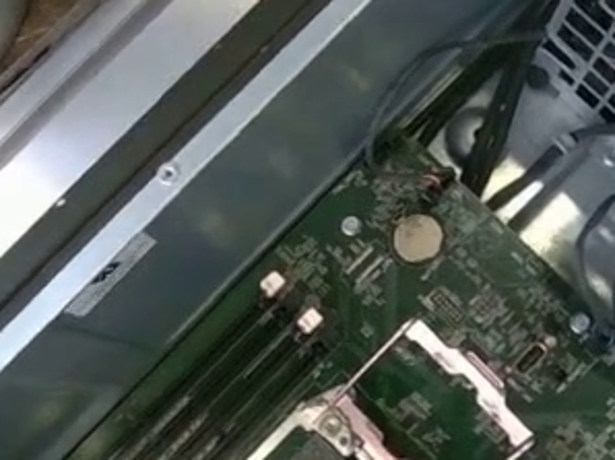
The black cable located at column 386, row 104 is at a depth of 12 inches.
